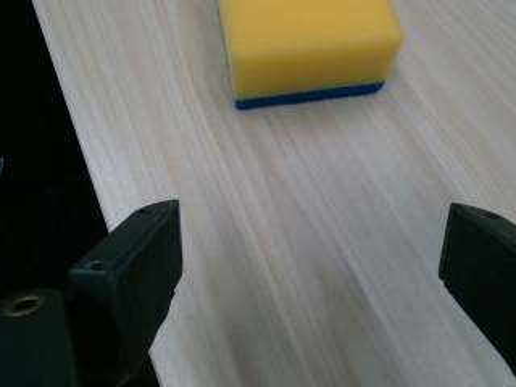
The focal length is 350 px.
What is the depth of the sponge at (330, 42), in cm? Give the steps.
Physical span ≈ 6.9 cm
Opposite edges: (228, 55), (404, 34)
Span in pixels = √((404 - 228)² + (55 - 34)²) = 177 px
Depth = focal length × physical span / span in pixels = 350 × 6.9 / 177 = 13.6 cm
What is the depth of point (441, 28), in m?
0.18
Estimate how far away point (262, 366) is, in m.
0.12
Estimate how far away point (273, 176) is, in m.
0.15
